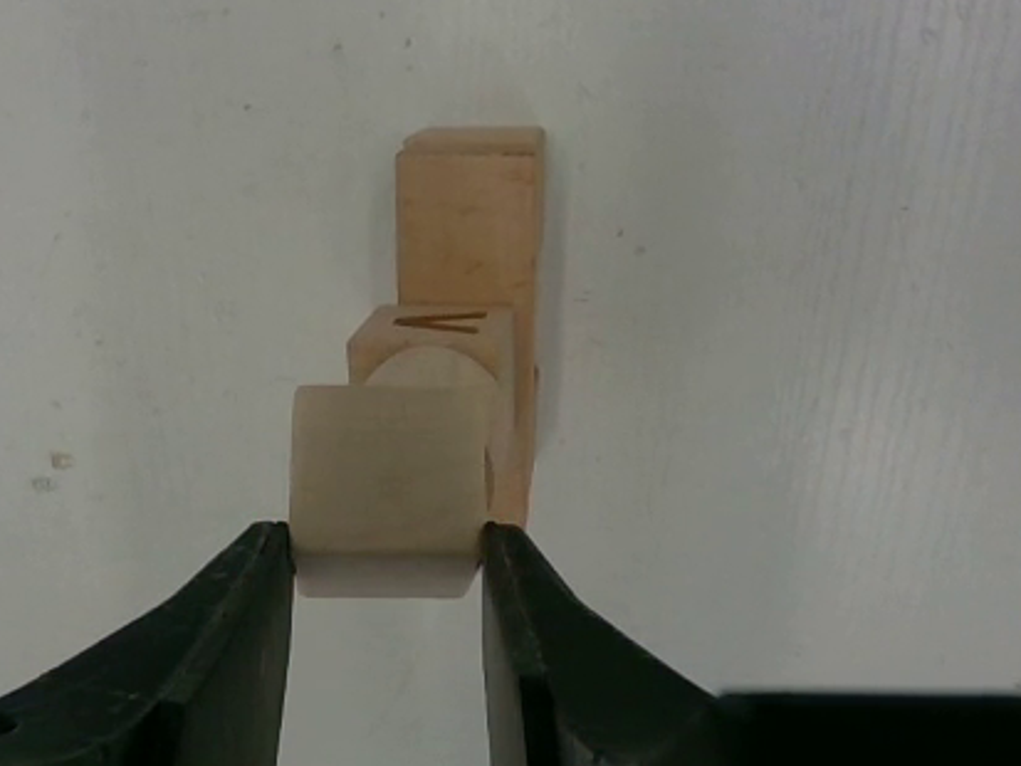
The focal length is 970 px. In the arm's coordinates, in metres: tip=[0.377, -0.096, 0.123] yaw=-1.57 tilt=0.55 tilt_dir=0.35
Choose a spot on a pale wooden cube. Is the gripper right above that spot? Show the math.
Pale wooden cube: at (394, 488)
Spot straight below the gripper: (385, 585)
Gap right in the image ≈ 0.000 m
Gap up in the image ≈ 0.014 m
Image right, in the arm's axes = (cos(yaw), sin(yaw)) = (cos(-1.57), sin(-1.57)) = (0.001, -1.000)
Image up, in the arm's axes = (-sin(yaw), cos(yaw)) = (1.000, 0.001)
Move = gap right × image right + gap up × image up = 0.000 × (0.001, -1.000) + 0.014 × (1.000, 0.001) = (0.014, 0.000) m
Goal = tip + move = (0.377, -0.096) + (0.014, 0.000) = (0.391, -0.096) m
Distance to move = √(0.014² + 0.000²) = 0.014 m
Lined up (within 0.02 m)? 0.014 < 0.02, so yes
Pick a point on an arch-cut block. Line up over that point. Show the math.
Arch-cut block: at (436, 347)
Spot straight below the gripper: (385, 585)
Gap right in the image ≈ 0.000 m
Gap up in the image ≈ 0.029 m
Image right, in the arm's axes = (cos(yaw), sin(yaw)) = (cos(-1.57), sin(-1.57)) = (0.001, -1.000)
Image up, in the arm's axes = (-sin(yaw), cos(yaw)) = (1.000, 0.001)
Move = gap right × image right + gap up × image up = 0.000 × (0.001, -1.000) + 0.029 × (1.000, 0.001) = (0.029, 0.000) m
Goal = tip + move = (0.377, -0.096) + (0.029, 0.000) = (0.406, -0.096) m
Distance to move = √(0.029² + 0.000²) = 0.029 m
Lined up before moving (within 0.02 m)? 0.029 ≥ 0.02, so no
